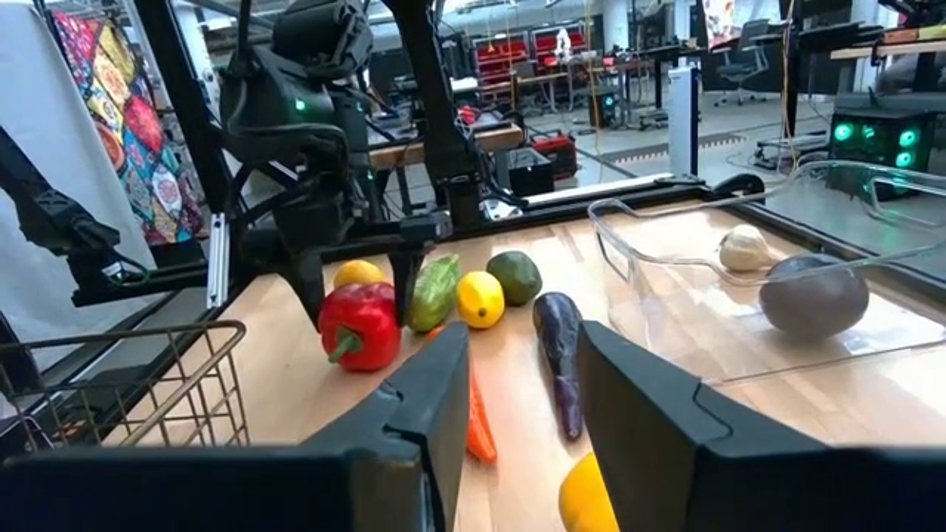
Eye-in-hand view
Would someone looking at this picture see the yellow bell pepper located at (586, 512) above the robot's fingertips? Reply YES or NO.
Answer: NO
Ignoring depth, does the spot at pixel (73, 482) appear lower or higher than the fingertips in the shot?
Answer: lower
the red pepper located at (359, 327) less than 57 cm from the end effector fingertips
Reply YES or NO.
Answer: YES
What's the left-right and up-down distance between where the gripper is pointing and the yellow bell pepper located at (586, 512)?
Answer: right by 4.0 cm, down by 11.7 cm
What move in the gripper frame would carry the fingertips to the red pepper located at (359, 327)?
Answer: left by 10.8 cm, down by 13.8 cm, forward by 27.7 cm
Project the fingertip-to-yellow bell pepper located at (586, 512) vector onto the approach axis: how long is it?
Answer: ~6.2 cm
